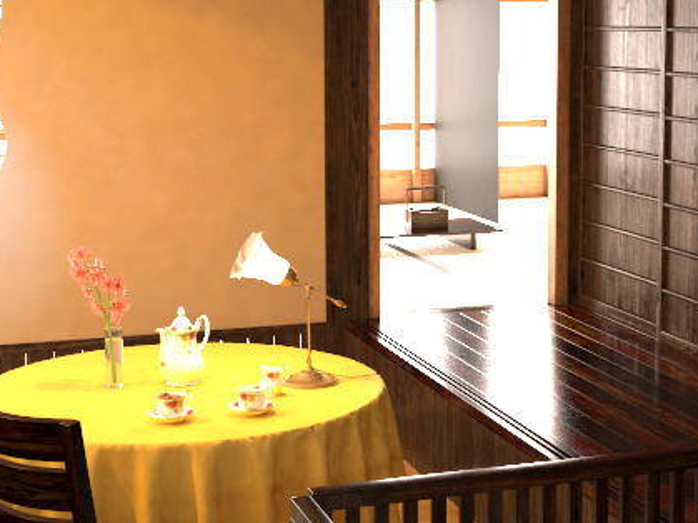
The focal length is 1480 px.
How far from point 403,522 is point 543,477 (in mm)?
313

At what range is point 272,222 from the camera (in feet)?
22.8

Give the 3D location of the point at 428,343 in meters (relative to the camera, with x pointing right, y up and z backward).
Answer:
(0.36, -0.37, -6.59)

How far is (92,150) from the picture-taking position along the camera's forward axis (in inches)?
262

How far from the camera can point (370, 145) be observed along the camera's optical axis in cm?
702

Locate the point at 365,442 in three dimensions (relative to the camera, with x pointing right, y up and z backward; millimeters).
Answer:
(54, -555, -4591)

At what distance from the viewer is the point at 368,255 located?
7.11 metres

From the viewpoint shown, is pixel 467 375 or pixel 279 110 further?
pixel 279 110

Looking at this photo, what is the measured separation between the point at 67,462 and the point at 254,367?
1.65 metres

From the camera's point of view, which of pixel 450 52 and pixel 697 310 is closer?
pixel 697 310

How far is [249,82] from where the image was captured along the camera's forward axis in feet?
22.4

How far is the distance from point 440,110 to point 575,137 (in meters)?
4.17

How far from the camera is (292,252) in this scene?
22.9ft

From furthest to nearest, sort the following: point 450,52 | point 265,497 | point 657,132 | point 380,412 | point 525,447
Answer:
point 450,52
point 657,132
point 525,447
point 380,412
point 265,497

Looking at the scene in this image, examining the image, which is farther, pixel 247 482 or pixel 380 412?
pixel 380 412

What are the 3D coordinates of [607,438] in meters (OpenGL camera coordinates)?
(0.89, -0.61, -5.08)

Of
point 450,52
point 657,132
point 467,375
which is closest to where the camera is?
point 467,375

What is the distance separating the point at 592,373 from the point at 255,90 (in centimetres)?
206

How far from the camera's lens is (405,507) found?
3053 millimetres

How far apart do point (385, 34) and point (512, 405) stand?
10.6 meters

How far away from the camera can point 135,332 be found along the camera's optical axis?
6846 millimetres

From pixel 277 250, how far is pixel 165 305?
573 millimetres

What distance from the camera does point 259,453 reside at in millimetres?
4263
